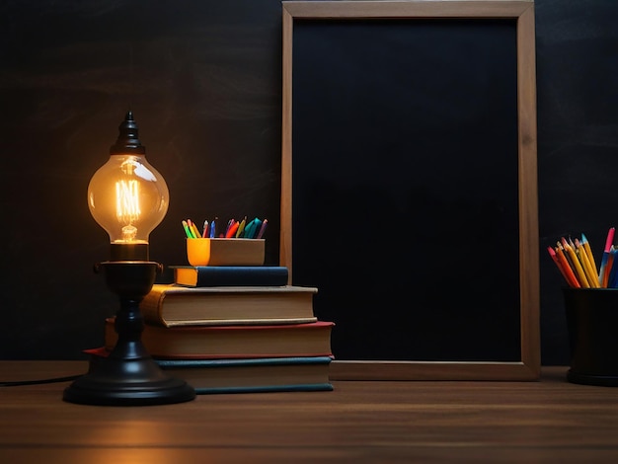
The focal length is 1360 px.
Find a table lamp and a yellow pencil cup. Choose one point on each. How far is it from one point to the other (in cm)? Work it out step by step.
Table lamp: at (128, 278), depth ~ 150.4 cm
Yellow pencil cup: at (225, 252), depth ~ 163.4 cm
Difference across the image ~ 10.3 cm
Depth difference = 163.4 - 150.4 = 13.0 cm
Total distance = sqrt(difference across the image**2 + depth difference**2) = sqrt(10.3**2 + 13.0**2) = 16.6 cm
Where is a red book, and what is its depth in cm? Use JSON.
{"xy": [233, 340], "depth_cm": 158.2}
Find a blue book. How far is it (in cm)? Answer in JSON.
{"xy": [252, 374], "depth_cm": 157.8}
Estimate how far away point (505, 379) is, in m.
1.734
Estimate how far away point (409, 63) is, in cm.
180.7
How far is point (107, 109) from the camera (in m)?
1.872
